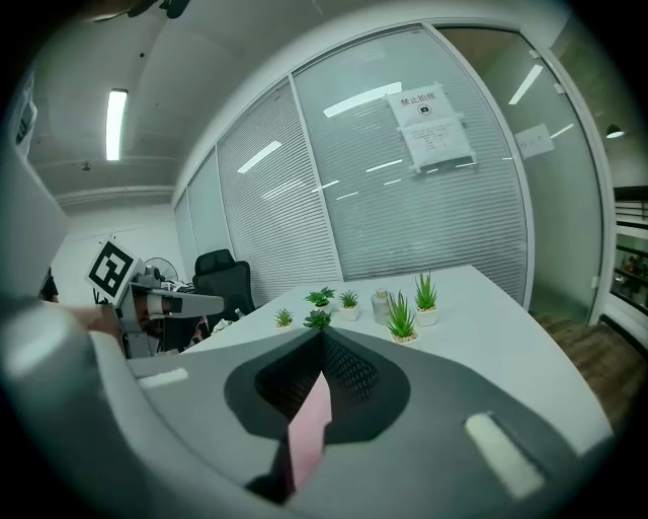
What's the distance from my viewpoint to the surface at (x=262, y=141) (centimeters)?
That's 102 cm.
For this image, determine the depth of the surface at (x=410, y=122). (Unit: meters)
Its depth is about 0.58 m.
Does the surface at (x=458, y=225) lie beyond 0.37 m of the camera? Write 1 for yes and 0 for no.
1
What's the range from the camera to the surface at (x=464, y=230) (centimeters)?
Somewhere near 59 cm.
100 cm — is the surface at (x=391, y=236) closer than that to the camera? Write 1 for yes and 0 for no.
1
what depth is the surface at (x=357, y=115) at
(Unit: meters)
0.69 m from the camera.
